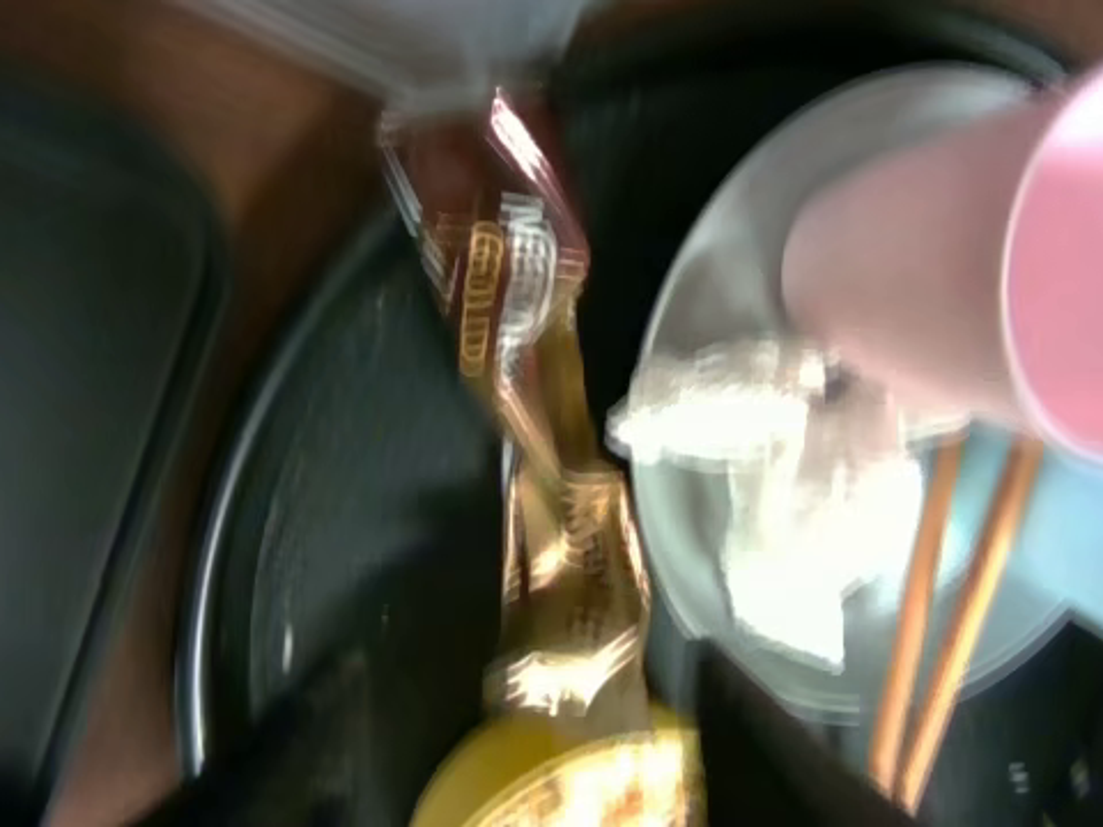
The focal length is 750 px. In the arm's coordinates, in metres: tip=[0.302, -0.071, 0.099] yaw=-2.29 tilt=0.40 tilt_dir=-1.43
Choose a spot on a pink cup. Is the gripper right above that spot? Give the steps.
Pink cup: at (1076, 233)
Going straight down, the gripper lands at: (414, 478)
Offset right in the picture ~ 0.139 m
Offset up in the picture ~ 0.064 m
Picture right, in the arm's axes = (cos(yaw), sin(yaw)) = (cos(-2.29), sin(-2.29)) = (-0.659, -0.752)
Picture up, in the arm's axes = (-sin(yaw), cos(yaw)) = (0.752, -0.659)
Move = offset right * picture right + offset up * picture up = 0.139 * (-0.659, -0.752) + 0.064 * (0.752, -0.659) = (-0.043, -0.147) m
Target = tip + move = (0.302, -0.071) + (-0.043, -0.147) = (0.259, -0.218) m
Distance to move = sqrt((-0.043)**2 + (-0.147)**2) = 0.153 m
Lined up (within 0.02 m)? 0.153 >= 0.02, so no
